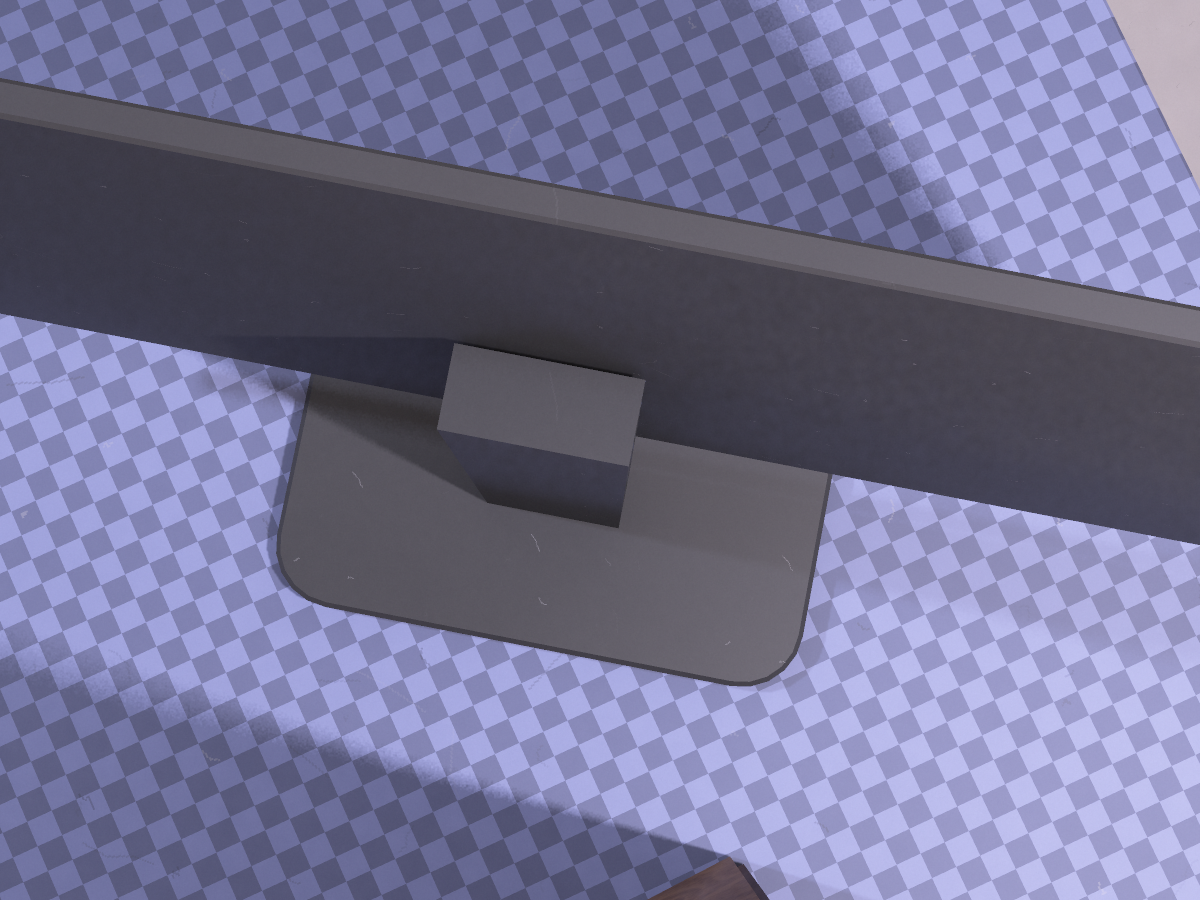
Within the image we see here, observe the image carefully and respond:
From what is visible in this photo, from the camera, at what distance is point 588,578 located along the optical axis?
0.848 meters

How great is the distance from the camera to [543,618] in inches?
33.30

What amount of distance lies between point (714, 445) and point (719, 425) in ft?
0.192

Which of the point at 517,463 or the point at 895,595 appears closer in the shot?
the point at 517,463

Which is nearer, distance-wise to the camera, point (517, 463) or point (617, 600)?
point (517, 463)

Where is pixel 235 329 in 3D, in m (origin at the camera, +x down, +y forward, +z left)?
(-0.039, 0.662, 0.117)

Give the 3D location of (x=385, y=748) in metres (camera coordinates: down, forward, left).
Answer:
(0.123, 0.850, 0.088)

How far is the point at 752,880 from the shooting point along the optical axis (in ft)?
2.574

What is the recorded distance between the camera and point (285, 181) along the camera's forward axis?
1.355 ft

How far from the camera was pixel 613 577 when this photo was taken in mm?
848

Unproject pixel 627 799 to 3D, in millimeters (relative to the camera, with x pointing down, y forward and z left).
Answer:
(143, 848, -11)

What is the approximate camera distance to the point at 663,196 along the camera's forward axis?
0.874 metres

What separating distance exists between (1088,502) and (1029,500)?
30mm

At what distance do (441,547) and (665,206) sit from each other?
46.0 centimetres

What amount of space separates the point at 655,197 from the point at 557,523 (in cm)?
14.5

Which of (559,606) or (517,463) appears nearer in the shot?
(517,463)

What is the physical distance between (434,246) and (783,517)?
42.0 centimetres

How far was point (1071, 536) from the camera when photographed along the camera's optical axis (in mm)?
860

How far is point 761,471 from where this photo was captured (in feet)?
2.796

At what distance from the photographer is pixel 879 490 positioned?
861 millimetres

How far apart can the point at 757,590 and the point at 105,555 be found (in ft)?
0.887
